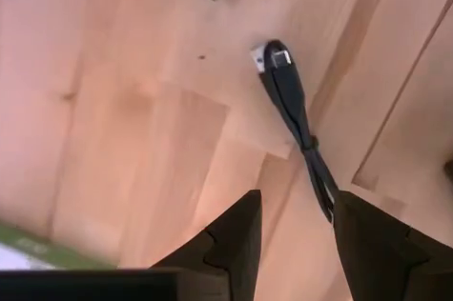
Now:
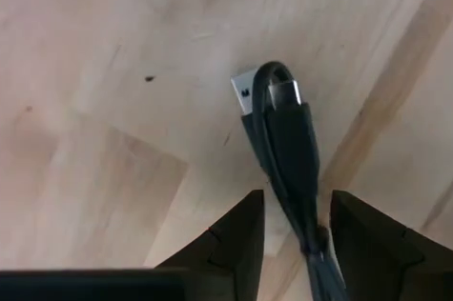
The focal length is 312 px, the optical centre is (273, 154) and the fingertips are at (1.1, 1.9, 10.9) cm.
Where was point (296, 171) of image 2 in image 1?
[293, 102]
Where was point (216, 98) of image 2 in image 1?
[242, 63]
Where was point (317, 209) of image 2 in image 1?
[310, 126]
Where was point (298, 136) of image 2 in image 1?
[292, 80]
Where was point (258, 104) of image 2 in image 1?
[267, 67]
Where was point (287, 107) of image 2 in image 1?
[283, 66]
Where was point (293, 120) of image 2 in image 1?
[287, 73]
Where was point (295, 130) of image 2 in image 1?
[289, 79]
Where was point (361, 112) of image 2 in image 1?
[331, 63]
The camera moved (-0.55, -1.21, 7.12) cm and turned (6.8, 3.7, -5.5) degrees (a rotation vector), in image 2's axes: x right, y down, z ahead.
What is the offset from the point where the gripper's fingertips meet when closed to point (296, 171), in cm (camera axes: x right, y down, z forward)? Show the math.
Same point in image 1: (293, 102)
Lens distortion: small
With the camera's turn undone = (293, 102) rotated by (-6.8, -3.7, 5.5) degrees = (276, 141)
Disparity in y = 141 - 171 = -30 px
Pixels from centre = 141 - 154 = -13 px
Depth = (focal length × move down - pixels from centre × move ahead) / disparity = (312 × (-1.21) - (-13) × 7.12) / (-30) = (-377.52 - (-92.56)) / (-30) = -284.96 / (-30) = 9.5 cm
Right of the camera = (x - centre x) × depth / focal length = (296 - 273) × 9.5 / 312 = 0.7 cm
Down from the camera = (y - centre y) × depth / focal length = (171 - 154) × 9.5 / 312 = 0.5 cm
From the fingertips = (right, down, depth) - fingertips = (0.7, 0.5, 9.5) - (1.1, 1.9, 10.9) = (-0.4, -1.4, -1.4) cm
Would the fingertips close on that exact spot? maybe
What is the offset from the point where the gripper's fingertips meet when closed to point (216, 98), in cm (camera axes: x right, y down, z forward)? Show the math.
Same point in image 1: (242, 63)
Lens distortion: small
With the camera's turn undone = (242, 63) rotated by (-6.8, -3.7, 5.5) degrees = (230, 98)
Disparity in x = 230 - 216 = 14 px
Pixels from centre = 230 - 273 = -43 px
Depth = (focal length × move right - pixels from centre × move ahead) / disparity = (312 × (-0.55) - (-43) × 7.12) / 14 = (-171.6 - (-306.16)) / 14 = 134.56 / 14 = 9.6 cm
Right of the camera = (x - centre x) × depth / focal length = (216 - 273) × 9.6 / 312 = -1.8 cm
Down from the camera = (y - centre y) × depth / focal length = (98 - 154) × 9.6 / 312 = -1.7 cm
From the fingertips = (right, down, depth) - fingertips = (-1.8, -1.7, 9.6) - (1.1, 1.9, 10.9) = (-2.9, -3.6, -1.3) cm
Would the fingertips close on that exact spot? no
